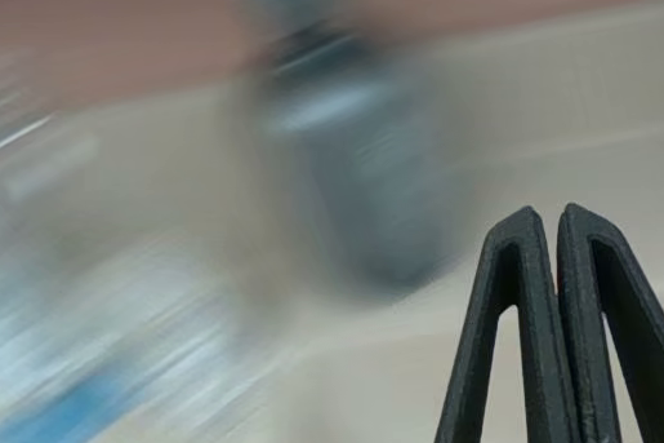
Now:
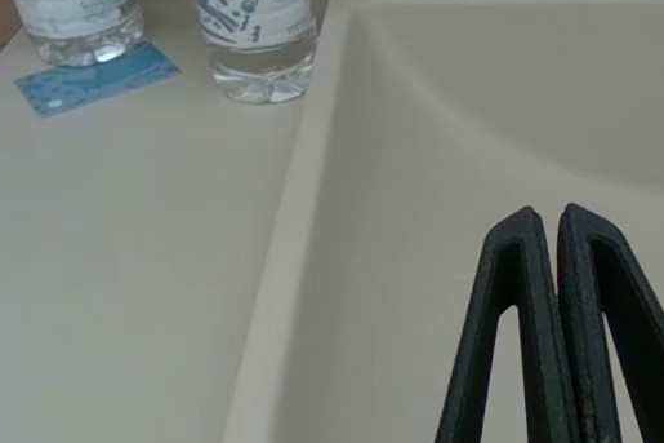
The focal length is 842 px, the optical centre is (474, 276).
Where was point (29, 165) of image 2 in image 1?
out of view
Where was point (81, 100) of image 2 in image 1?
out of view
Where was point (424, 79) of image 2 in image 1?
[380, 406]
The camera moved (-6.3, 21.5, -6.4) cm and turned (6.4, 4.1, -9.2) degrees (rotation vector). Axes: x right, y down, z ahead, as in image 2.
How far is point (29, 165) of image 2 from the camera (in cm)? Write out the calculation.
In image 1: out of view, so can't triangulate
Depth by eye ≈ 42.9 cm
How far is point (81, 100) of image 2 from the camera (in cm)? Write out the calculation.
In image 1: out of view, so can't triangulate
Depth by eye ≈ 47.5 cm
